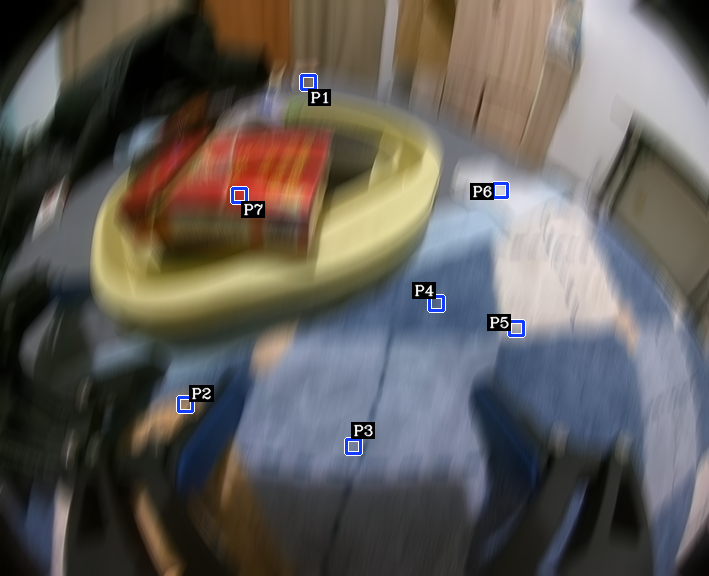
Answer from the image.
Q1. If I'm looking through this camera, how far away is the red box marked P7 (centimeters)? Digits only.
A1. 8.6

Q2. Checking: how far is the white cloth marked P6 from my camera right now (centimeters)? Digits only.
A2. 18.1

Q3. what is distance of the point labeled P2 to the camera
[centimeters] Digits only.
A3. 10.1

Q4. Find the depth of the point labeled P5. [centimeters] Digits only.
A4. 11.7

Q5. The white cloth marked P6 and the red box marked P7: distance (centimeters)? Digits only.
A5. 18.9

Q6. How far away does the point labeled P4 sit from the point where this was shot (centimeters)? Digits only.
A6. 12.6

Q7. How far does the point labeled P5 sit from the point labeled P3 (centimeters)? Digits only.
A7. 9.2

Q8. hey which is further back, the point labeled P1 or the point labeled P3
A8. point labeled P1

